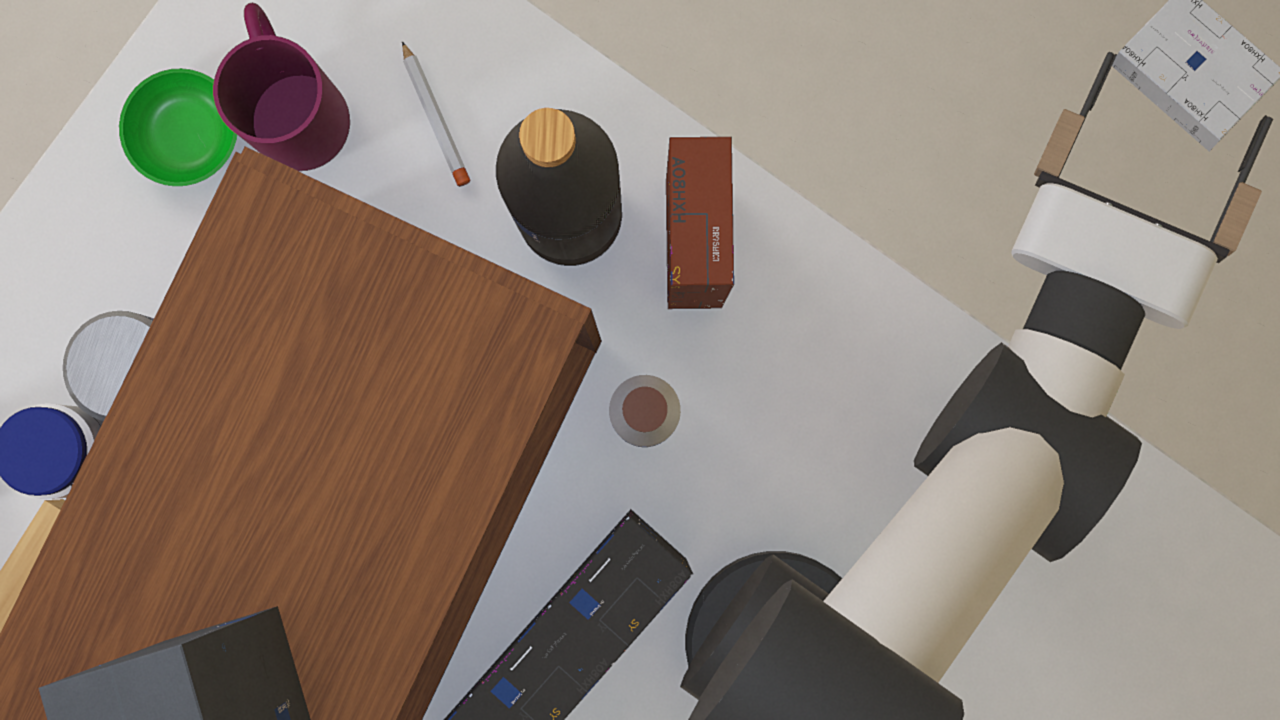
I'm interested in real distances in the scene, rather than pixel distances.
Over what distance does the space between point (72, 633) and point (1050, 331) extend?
0.62 m

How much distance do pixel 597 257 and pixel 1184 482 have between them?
0.45 metres

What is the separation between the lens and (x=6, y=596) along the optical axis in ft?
3.89

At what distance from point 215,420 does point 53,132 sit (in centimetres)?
133.2

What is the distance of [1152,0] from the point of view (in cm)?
216.9

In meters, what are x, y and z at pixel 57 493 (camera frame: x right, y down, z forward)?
(-0.380, 0.087, 1.123)

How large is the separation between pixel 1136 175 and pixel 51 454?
4.855ft

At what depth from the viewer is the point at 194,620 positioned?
0.96 meters

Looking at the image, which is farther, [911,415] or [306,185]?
[911,415]

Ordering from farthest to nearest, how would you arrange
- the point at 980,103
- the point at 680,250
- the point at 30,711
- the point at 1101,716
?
the point at 980,103, the point at 1101,716, the point at 680,250, the point at 30,711

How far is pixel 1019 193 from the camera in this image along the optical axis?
2.15 meters

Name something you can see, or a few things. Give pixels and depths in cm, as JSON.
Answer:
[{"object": "bottle", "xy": [644, 410], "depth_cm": 113.1}, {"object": "jar", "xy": [45, 449], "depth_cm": 110.7}]

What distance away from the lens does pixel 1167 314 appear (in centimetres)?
109.6

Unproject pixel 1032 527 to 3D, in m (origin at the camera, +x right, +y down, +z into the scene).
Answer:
(0.233, 0.099, 1.020)

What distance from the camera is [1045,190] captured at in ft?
3.67

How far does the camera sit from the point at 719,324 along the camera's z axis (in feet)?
4.06

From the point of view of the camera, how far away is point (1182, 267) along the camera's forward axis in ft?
3.60

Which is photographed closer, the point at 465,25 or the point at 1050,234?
the point at 1050,234
